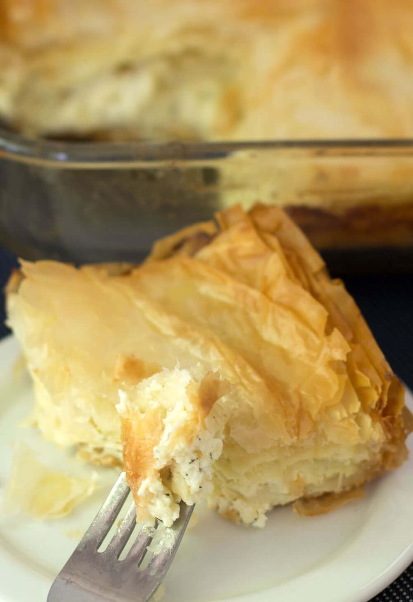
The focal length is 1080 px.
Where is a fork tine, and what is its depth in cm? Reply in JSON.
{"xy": [107, 513], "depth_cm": 30.6}
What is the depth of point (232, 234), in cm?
37.2
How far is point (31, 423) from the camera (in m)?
0.355
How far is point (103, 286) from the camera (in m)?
0.358
